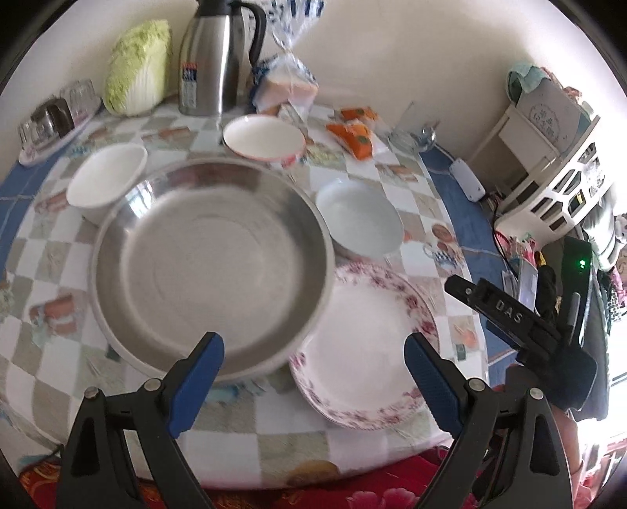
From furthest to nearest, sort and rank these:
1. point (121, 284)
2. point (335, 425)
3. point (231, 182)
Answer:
point (231, 182) → point (335, 425) → point (121, 284)

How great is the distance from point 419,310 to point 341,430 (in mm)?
167

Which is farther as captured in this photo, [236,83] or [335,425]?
[236,83]

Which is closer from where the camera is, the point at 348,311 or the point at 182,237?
the point at 182,237

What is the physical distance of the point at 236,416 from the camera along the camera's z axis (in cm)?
18.5

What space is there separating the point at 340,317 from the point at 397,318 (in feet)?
0.244

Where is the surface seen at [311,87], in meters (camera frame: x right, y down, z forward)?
(-0.002, -0.329, 0.343)

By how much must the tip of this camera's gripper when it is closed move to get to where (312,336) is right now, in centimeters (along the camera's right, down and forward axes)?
(0.1, 3.4, 10.8)

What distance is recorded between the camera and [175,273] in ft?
0.670

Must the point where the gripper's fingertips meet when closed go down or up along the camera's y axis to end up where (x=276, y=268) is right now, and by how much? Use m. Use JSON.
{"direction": "up", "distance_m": 0.036}

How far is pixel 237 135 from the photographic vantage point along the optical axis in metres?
0.290

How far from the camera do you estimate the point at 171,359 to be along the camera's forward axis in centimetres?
15.9

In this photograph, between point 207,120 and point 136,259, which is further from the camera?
point 207,120

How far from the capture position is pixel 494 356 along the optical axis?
0.306 metres

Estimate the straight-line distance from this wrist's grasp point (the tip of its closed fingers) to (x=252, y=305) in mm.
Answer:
104

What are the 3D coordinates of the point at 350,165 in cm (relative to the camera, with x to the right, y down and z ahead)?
(6.7, -18.6, 39.7)

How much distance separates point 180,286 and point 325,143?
358 mm

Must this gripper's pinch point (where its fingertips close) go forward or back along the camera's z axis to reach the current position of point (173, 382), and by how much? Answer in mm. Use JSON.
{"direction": "back", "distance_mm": 63}

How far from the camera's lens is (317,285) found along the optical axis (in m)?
0.213

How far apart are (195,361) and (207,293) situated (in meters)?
0.137

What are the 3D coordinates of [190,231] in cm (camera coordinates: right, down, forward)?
(-12.8, -4.0, 22.7)

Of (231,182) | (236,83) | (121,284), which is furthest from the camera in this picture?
(236,83)

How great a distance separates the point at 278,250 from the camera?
0.814 feet

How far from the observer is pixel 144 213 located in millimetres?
208

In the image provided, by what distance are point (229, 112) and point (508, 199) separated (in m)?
0.718

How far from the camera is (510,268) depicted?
1.372 ft

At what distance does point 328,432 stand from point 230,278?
0.591 feet
